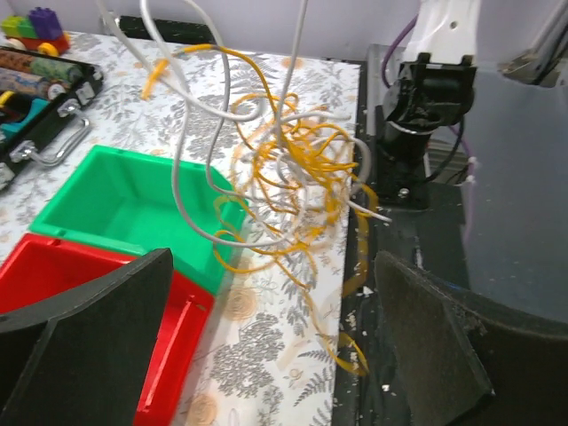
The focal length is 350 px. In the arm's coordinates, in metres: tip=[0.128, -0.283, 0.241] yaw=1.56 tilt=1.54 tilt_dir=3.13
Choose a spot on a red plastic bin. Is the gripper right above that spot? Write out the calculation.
Red plastic bin: at (44, 266)
Where the gripper would land: (269, 381)
Gap right in the picture ≈ -0.219 m
Gap up in the picture ≈ 0.087 m
Picture right, in the arm's axes = (cos(yaw), sin(yaw)) = (cos(1.56), sin(1.56)) = (0.011, 1.000)
Picture up, in the arm's axes = (-sin(yaw), cos(yaw)) = (-1.000, 0.011)
Move = gap right × picture right + gap up × picture up = -0.219 × (0.011, 1.000) + 0.087 × (-1.000, 0.011) = (-0.089, -0.218) m
Goal = tip + move = (0.128, -0.283) + (-0.089, -0.218) = (0.039, -0.501) m
Distance to move = √((-0.089)² + (-0.218)²) = 0.235 m
Lined up (within 0.02 m)? 0.235 ≥ 0.02, so no
